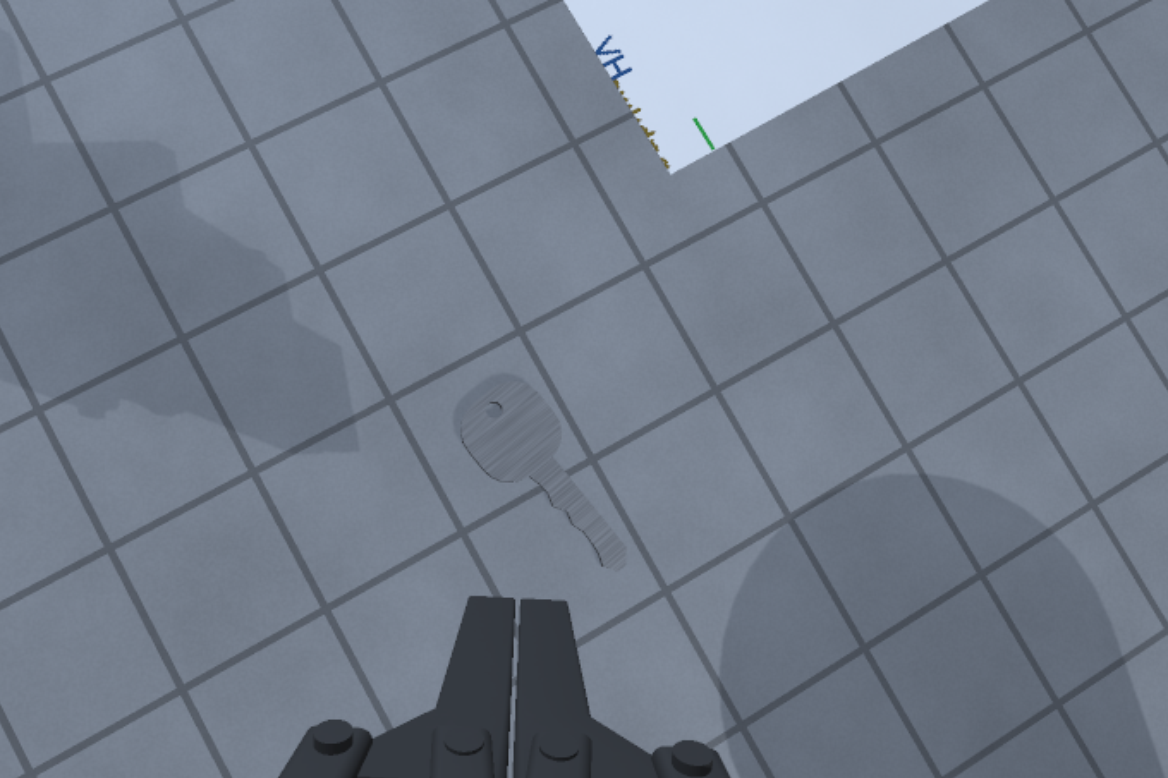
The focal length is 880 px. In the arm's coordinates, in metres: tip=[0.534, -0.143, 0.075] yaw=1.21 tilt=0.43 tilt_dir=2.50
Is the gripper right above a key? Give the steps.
Key: at (531, 455)
Going straight down, the gripper lands at: (483, 612)
Offset right in the image ≈ 0.010 m
Offset up in the image ≈ 0.037 m
Image right, in the arm's axes = (cos(yaw), sin(yaw)) = (cos(1.21), sin(1.21)) = (0.353, 0.936)
Image up, in the arm's axes = (-sin(yaw), cos(yaw)) = (-0.936, 0.353)
Move = offset right × image right + offset up × image up = 0.010 × (0.353, 0.936) + 0.037 × (-0.936, 0.353) = (-0.031, 0.022) m
Goal = tip + move = (0.534, -0.143) + (-0.031, 0.022) = (0.503, -0.121) m
Length of the move = √((-0.031)² + 0.022²) = 0.038 m
Lined up (within 0.02 m)? 0.038 ≥ 0.02, so no
